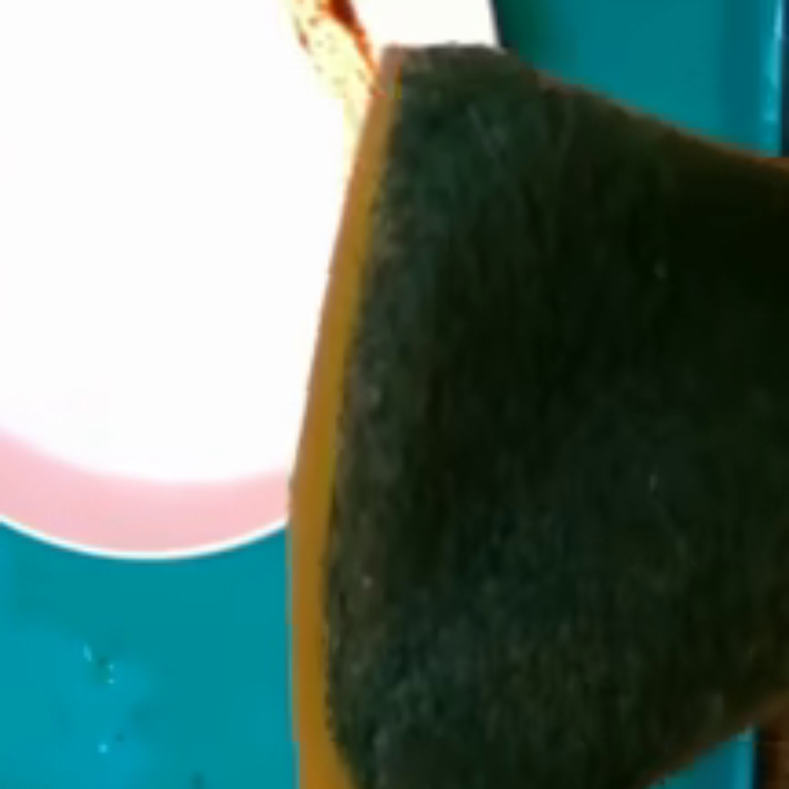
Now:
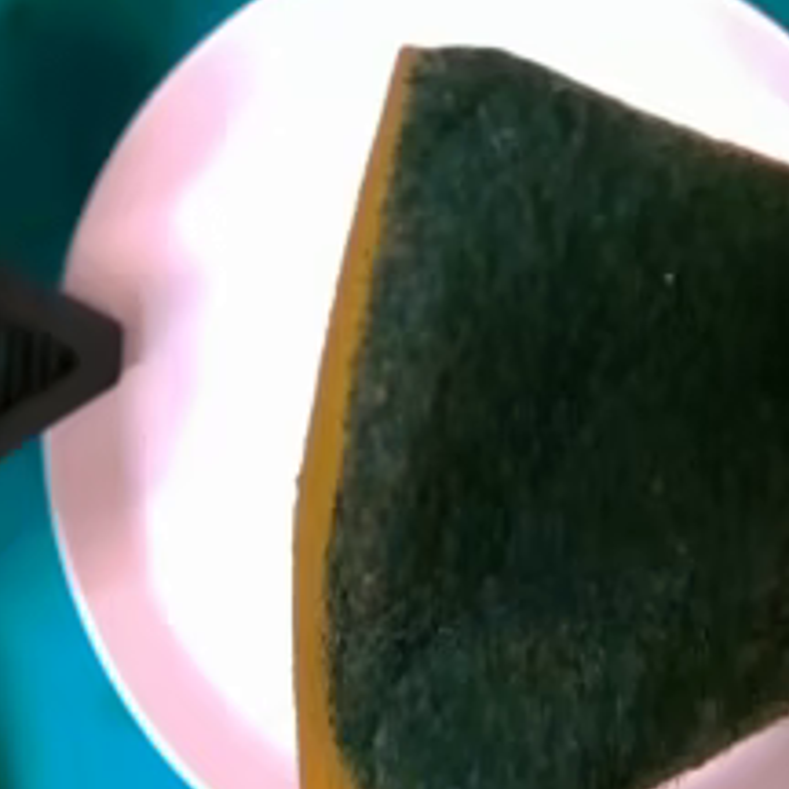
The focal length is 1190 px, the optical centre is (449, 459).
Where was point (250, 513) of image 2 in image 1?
[118, 409]
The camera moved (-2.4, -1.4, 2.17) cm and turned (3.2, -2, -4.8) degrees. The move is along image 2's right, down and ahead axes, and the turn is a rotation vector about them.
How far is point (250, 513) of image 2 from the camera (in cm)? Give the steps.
Match in image 1: (118, 409)
Lens distortion: small
Corrected for the turn = (118, 409) rotated by (-3.2, 2, 4.8) degrees = (165, 450)
Shift in x = 165 − 250 = -85 px
Pixels from centre = 165 − 449 = -284 px
Depth = (focal length × move right − pixels from centre × move ahead) / shift = (1190 × (-2.4) − (-284) × 2.17) / (-85) = (-2856 − (-616.28)) / (-85) = -2239.72 / (-85) = 26.3 cm
